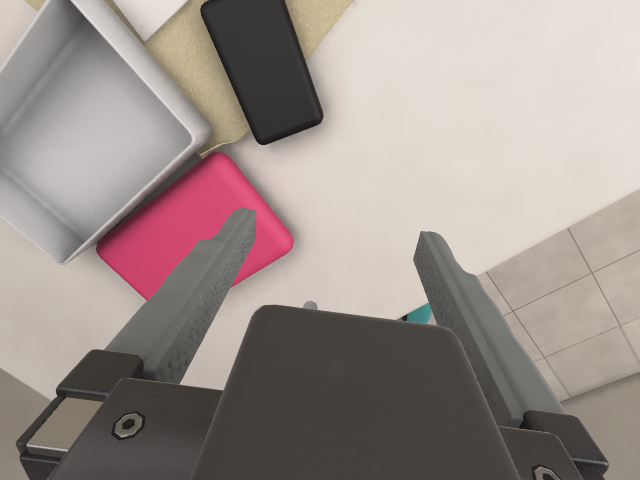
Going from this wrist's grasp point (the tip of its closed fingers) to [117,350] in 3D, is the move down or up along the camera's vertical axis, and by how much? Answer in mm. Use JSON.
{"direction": "down", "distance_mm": 28}

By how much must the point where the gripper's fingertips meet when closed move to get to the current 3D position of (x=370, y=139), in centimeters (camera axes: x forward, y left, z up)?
(15.8, -4.1, 9.6)

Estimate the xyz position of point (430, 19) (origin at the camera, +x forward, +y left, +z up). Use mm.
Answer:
(279, -93, 185)

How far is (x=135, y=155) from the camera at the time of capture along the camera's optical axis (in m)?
0.344

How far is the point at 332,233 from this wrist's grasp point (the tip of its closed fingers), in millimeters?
206

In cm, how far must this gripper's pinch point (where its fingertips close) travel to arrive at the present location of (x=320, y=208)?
19.6

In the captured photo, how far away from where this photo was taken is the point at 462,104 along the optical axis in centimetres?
30.7

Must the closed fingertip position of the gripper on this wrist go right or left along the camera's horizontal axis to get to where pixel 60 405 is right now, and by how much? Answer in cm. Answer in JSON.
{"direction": "left", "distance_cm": 5.8}

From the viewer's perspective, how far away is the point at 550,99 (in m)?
0.301

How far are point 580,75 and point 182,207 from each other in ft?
1.265

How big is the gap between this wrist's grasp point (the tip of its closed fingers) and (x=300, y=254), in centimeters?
22.3

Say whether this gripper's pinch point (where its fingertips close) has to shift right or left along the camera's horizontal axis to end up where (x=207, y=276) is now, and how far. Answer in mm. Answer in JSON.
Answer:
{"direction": "left", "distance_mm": 45}

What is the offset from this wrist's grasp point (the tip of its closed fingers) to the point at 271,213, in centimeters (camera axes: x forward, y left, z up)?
(18.0, 5.9, 2.5)

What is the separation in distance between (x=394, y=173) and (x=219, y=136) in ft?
0.589

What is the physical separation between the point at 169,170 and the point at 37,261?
0.829 ft

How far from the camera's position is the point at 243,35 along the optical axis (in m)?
0.272

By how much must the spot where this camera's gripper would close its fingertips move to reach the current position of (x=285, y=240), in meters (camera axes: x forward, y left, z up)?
(0.185, 0.045, -0.003)

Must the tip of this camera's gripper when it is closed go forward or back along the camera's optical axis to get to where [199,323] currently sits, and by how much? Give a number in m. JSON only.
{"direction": "back", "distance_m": 0.067}

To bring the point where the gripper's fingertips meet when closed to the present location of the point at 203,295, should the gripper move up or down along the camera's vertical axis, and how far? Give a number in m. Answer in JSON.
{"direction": "down", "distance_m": 0.019}

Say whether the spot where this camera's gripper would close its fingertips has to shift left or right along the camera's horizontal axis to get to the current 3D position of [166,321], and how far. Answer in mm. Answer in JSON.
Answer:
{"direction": "left", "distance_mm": 49}
